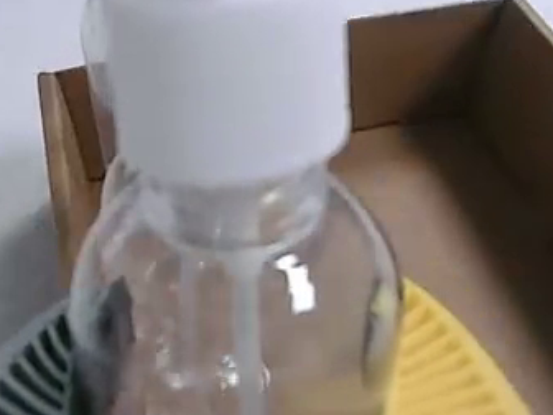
Prompt: Distance of the point at [515, 305] from the lens?
A. 13.2 centimetres
B. 24.6 centimetres
Response: B.

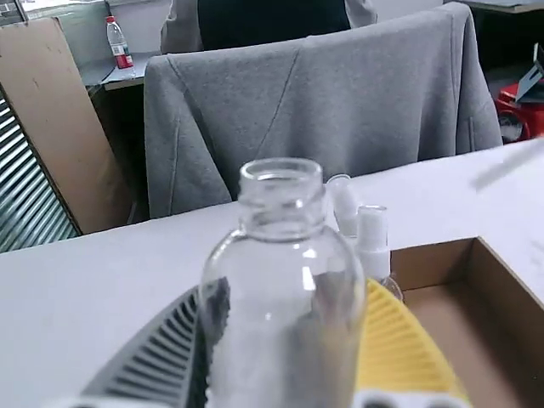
Prompt: Distance of the uncapped bottle seen at [285, 290] from the lens?
A. 3.1 centimetres
B. 11.6 centimetres
C. 6.0 centimetres
D. 1.6 centimetres
Response: B.

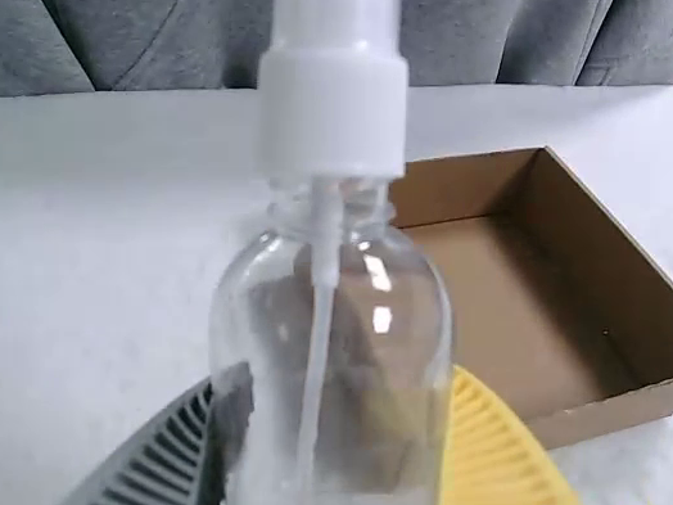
Prompt: Distance of the point at [271, 328] from the lens?
A. 1.4 centimetres
B. 11.8 centimetres
C. 5.8 centimetres
D. 2.9 centimetres
Response: B.

